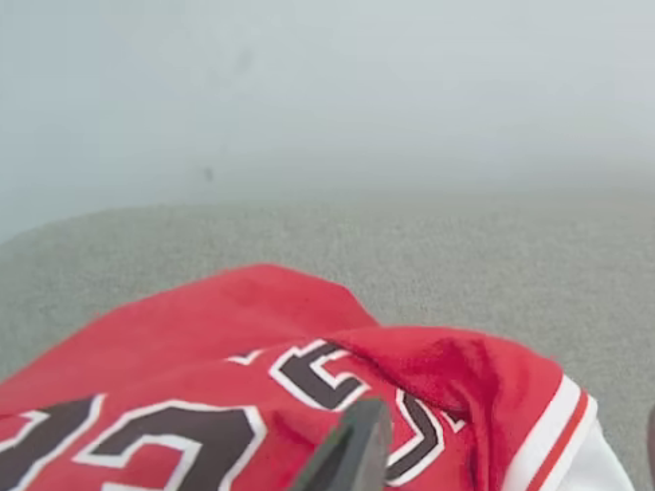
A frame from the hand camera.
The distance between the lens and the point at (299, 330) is 24.9 centimeters.
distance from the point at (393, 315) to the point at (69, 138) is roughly 28.6 centimeters
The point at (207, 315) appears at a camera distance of 25.6 centimeters.
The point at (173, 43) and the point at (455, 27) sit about 17.9 centimeters from each other.
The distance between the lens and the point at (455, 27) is 46.4 centimeters.
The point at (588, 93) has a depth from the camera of 50.2 centimeters.
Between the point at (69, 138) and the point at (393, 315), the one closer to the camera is the point at (393, 315).
